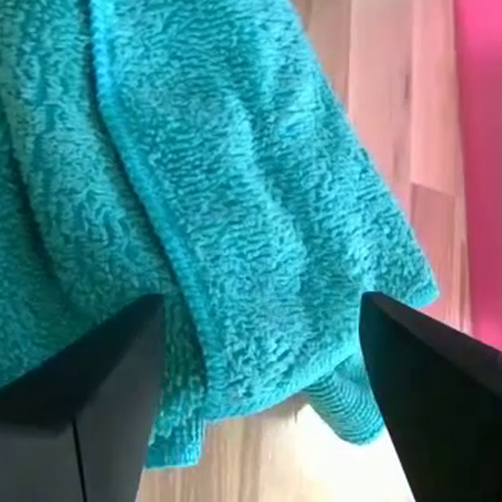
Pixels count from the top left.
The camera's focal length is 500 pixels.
The teal microfiber towel at <162, 173> sideways from the fingers: how far (centimetres)? Roughly is fine.
left: 2 cm
The teal microfiber towel at <162, 173>: does the gripper go up or down in its camera picture to point straight at it?
up
What depth does the camera see the teal microfiber towel at <162, 173> at (centimetres)? Roughly is fine.
12 cm
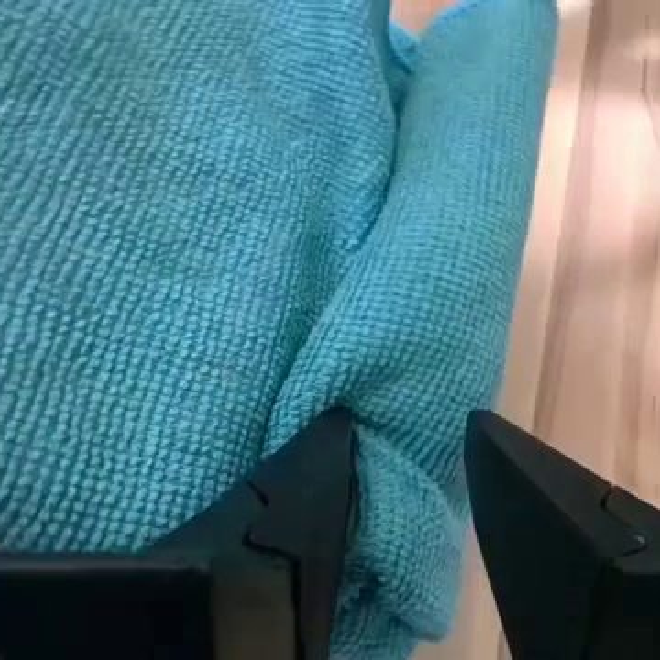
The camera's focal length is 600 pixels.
The teal microfiber towel at <149, 211> sideways from the fingers: how far (centimetres)? Roughly is fine.
left: 5 cm
The teal microfiber towel at <149, 211>: does the gripper go up or down in its camera picture to point straight at it?
up
What depth does the camera see the teal microfiber towel at <149, 211> at (centimetres)? Roughly is fine.
11 cm
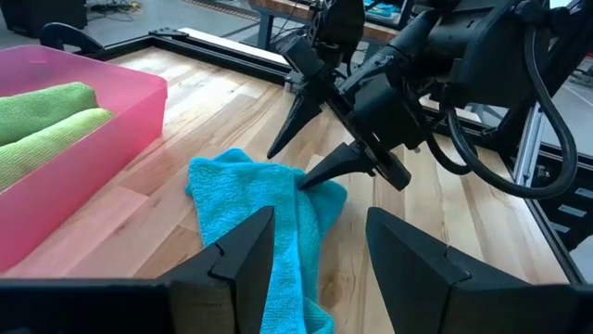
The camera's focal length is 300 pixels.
The green towel at <28, 153> sideways from the fingers: how far (centimetres)? Roughly is fine.
left: 24 cm
What depth does the camera see the green towel at <28, 153> at (centimetres)? Roughly is fine.
25 cm
